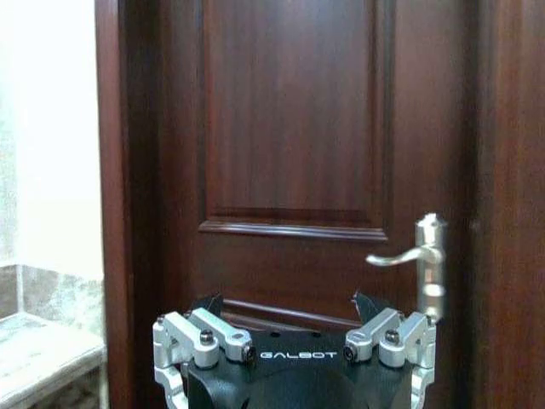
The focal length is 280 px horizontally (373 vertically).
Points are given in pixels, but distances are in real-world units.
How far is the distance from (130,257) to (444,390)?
0.679 m

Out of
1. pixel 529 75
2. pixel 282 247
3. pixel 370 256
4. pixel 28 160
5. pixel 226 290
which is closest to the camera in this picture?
pixel 529 75

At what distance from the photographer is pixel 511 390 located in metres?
0.357

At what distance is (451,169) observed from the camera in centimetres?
46.2

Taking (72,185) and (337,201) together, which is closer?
(337,201)

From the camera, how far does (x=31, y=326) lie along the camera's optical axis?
74.2 centimetres

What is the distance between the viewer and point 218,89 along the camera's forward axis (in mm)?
656

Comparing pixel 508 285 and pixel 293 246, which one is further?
pixel 293 246

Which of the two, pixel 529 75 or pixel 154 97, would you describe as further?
pixel 154 97

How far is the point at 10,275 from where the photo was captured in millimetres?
795

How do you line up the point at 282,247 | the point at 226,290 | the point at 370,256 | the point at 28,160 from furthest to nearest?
the point at 28,160
the point at 226,290
the point at 282,247
the point at 370,256

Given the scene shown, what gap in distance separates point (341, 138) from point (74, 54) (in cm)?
72.0

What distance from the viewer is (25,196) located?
81.9 centimetres

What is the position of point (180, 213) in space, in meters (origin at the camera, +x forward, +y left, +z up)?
(0.712, 0.245, -0.009)

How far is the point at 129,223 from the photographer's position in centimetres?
65.6

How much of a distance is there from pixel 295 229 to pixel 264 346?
17.91 inches

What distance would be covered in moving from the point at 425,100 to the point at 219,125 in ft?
1.422

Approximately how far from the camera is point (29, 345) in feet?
2.154

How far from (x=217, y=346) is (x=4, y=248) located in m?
1.004

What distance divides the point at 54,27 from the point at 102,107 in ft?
1.036

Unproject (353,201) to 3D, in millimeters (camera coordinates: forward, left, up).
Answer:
(537, -153, 11)

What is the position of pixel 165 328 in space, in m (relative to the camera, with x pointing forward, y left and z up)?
(0.148, 0.059, -0.048)

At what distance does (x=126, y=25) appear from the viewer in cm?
64.1
